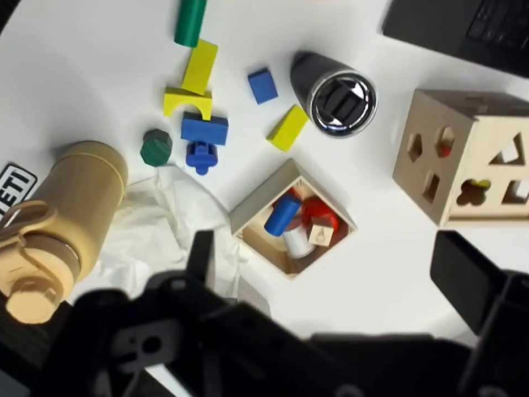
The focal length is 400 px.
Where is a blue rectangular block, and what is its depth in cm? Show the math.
Position in the image: (200, 131)
Endpoints: (181, 125), (227, 132)
Apparent size = √((227 − 181)² + (132 − 125)²) = 47 px
True size ≈ 6.0 cm
Depth = focal length × true size / apparent size = 400 × 6.0 / 47 = 51.1 cm
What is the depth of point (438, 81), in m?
0.556
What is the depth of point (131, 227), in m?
0.551
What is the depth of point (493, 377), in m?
0.073
